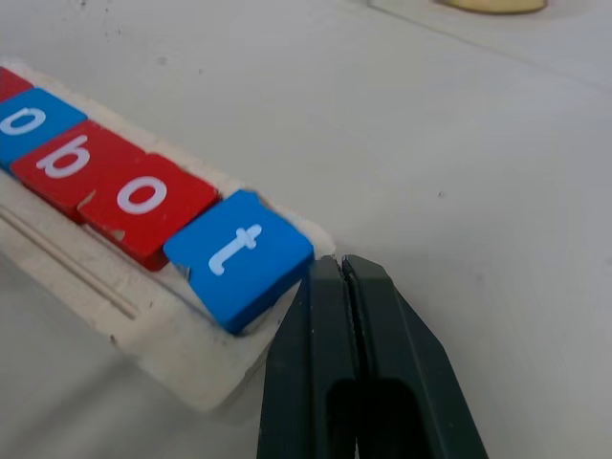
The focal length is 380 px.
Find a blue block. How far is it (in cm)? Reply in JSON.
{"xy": [243, 255], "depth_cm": 9.9}
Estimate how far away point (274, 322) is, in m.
0.09
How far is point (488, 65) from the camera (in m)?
0.18
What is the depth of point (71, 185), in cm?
11.2
